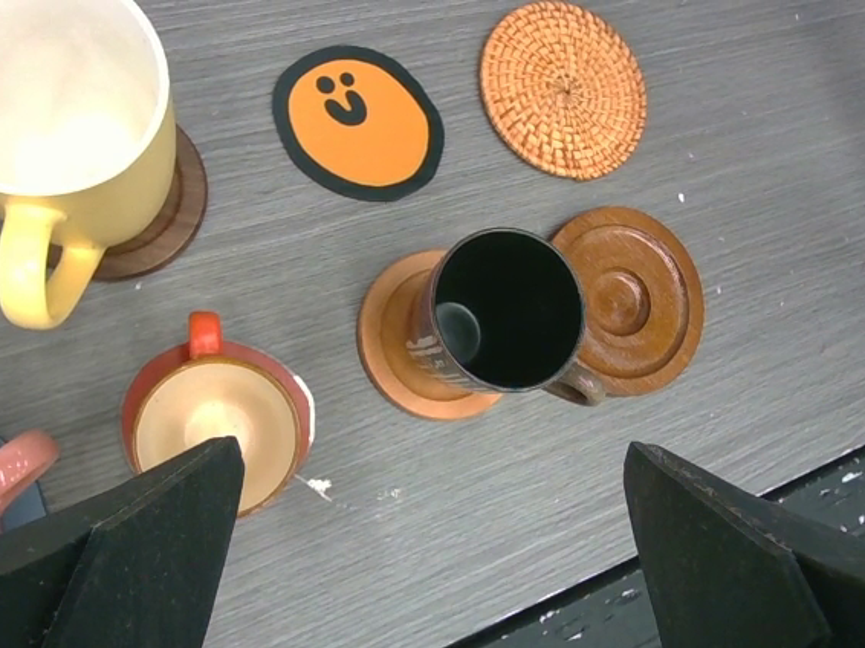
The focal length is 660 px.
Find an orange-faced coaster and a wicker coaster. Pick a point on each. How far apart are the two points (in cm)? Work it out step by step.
Orange-faced coaster: pixel (359, 123), depth ≈ 34.5 cm
Wicker coaster: pixel (563, 83), depth ≈ 38.3 cm
Difference across the image ≈ 11.9 cm
Depth difference = 38.3 - 34.5 = 3.8 cm
Distance = √(difference across the image² + depth difference²) = √(11.9² + 3.8²) = 12.5 cm
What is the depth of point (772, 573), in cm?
8.3
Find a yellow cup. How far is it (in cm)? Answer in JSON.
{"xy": [22, 84], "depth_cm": 25.3}
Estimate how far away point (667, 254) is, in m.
0.388
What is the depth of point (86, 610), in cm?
8.3
